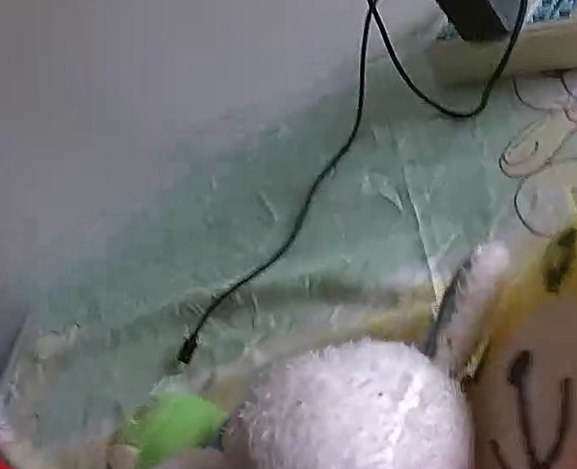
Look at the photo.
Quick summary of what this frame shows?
A black cable hangs down over a wrinkled pale green sheet, with fuzzy white, bright green and tan plush-looking items along the bottom and right.
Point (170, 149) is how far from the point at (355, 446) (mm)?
533 mm
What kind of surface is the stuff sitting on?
A wrinkled pale green sheet with drawn outlines on its right side.
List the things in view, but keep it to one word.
Toys
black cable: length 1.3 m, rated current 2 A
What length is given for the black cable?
1.3 m
